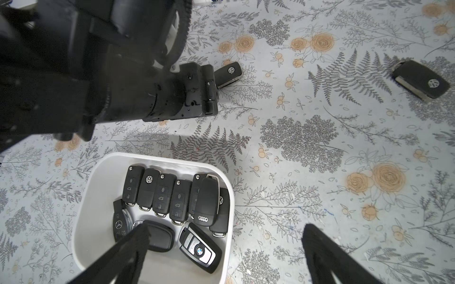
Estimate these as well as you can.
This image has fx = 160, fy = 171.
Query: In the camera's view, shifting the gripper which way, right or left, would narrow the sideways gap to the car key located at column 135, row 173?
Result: left
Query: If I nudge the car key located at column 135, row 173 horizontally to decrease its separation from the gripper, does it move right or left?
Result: right
